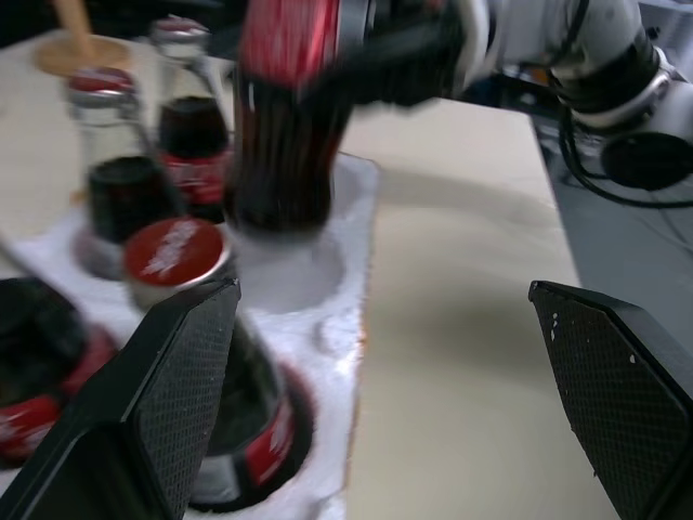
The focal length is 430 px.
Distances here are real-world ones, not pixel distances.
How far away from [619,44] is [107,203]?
312 millimetres

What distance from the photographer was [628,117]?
0.300 metres

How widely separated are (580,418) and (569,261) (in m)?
0.367

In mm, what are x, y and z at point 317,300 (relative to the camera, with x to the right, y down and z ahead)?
(-14, 20, 219)

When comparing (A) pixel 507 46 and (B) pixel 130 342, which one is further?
(A) pixel 507 46

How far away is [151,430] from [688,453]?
7.2 centimetres

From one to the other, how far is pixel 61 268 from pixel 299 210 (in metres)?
0.126

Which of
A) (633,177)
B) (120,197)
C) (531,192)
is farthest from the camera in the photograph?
(531,192)

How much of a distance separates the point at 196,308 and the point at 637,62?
32.8 centimetres

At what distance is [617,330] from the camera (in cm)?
7.0

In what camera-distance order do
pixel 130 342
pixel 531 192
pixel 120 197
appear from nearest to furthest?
pixel 130 342 → pixel 120 197 → pixel 531 192

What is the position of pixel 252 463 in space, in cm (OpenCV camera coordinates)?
(-3.2, 7.1, 15.0)

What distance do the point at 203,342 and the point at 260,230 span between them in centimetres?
14.0

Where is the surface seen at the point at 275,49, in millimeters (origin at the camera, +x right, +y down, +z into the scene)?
(-27, -84, 169)

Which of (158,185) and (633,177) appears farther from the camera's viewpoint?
(633,177)

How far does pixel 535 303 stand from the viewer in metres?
0.099

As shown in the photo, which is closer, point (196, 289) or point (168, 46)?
point (196, 289)

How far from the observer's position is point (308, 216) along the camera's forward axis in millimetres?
214

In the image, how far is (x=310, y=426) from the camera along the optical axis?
172 mm

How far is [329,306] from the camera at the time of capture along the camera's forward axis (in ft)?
0.708

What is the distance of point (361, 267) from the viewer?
0.776ft

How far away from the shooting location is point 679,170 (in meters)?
0.309

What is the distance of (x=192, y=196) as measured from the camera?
0.913 ft
